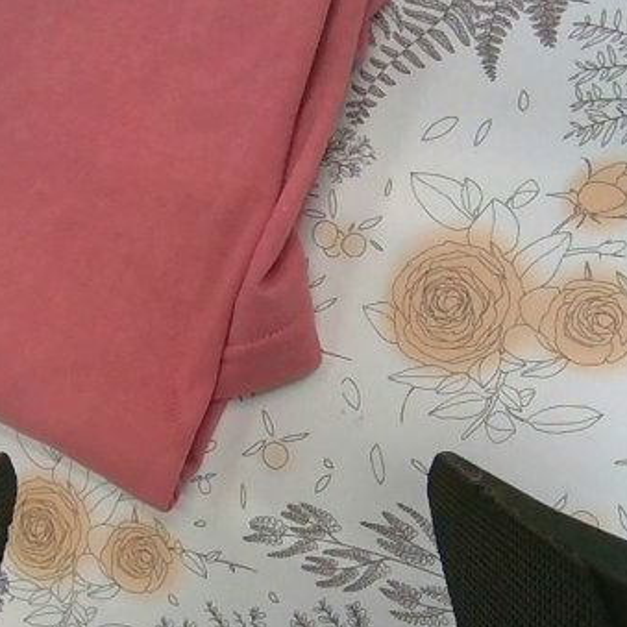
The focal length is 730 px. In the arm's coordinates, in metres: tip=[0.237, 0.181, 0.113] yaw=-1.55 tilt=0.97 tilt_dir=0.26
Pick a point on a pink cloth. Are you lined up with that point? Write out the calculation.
Pink cloth: pixel (26, 187)
Spot straight below the gripper: (324, 450)
Gap right in the image: about -0.106 m
Gap up in the image: about 0.095 m
Image right, in the arm's axes = (cos(yaw), sin(yaw)) = (cos(-1.55), sin(-1.55)) = (0.021, -1.000)
Image up, in the arm's axes = (-sin(yaw), cos(yaw)) = (1.000, 0.021)
Move = gap right * image right + gap up * image up = -0.106 * (0.021, -1.000) + 0.095 * (1.000, 0.021) = (0.093, 0.108) m
New position = tip + move = (0.237, 0.181) + (0.093, 0.108) = (0.330, 0.289) m
Distance to move = sqrt(0.093^2 + 0.108^2) = 0.143 m
Lined up (within 0.02 m)? 0.143 >= 0.02, so no
